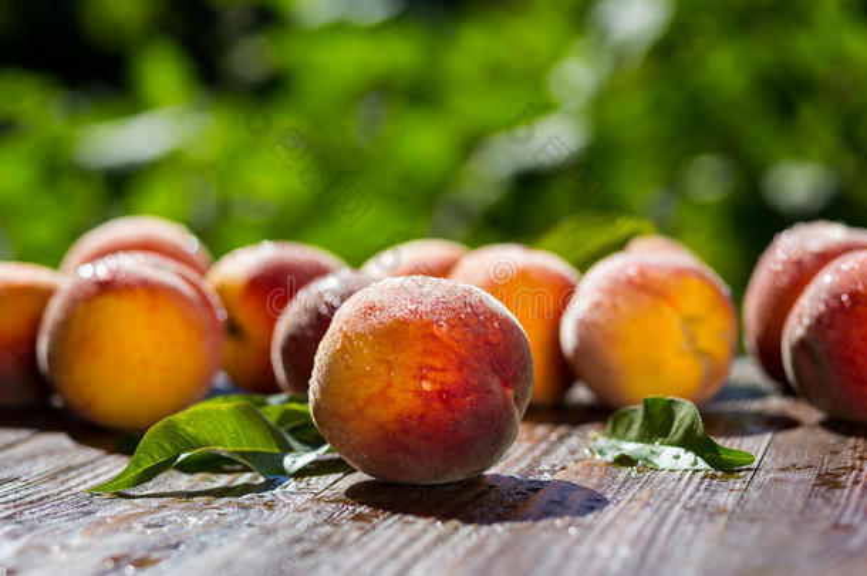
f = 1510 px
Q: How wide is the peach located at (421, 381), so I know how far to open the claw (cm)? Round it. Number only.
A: 7
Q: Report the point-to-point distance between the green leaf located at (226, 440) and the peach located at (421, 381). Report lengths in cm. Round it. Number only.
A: 8
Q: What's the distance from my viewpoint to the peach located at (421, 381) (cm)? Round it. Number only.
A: 48
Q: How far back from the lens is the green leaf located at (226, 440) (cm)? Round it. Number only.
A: 51
